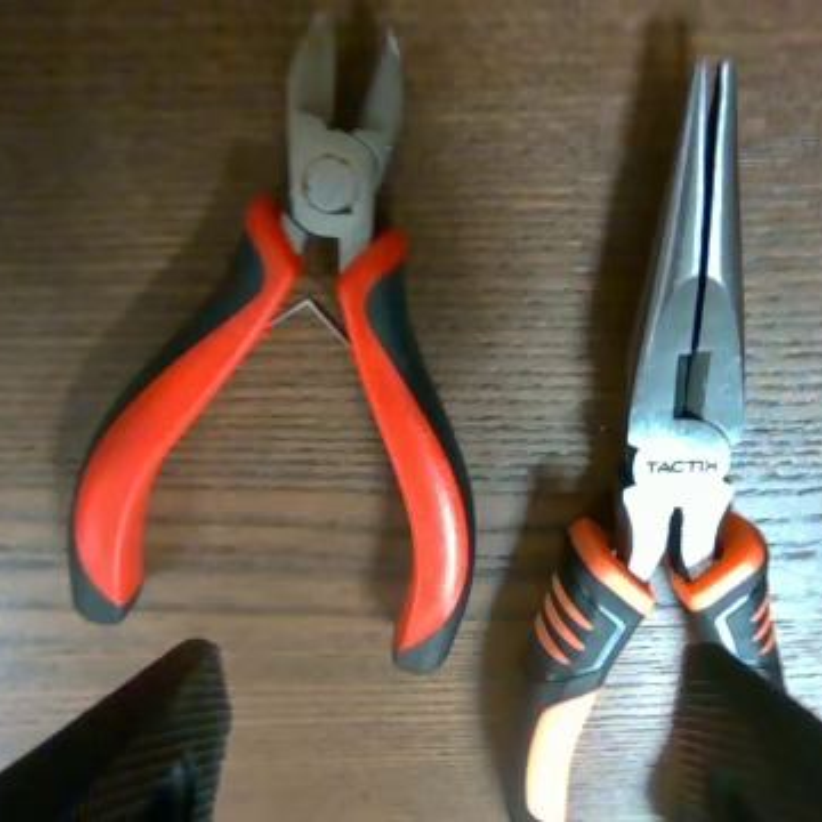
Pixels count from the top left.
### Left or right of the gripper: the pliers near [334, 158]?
left

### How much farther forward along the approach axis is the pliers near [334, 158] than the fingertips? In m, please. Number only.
0.039

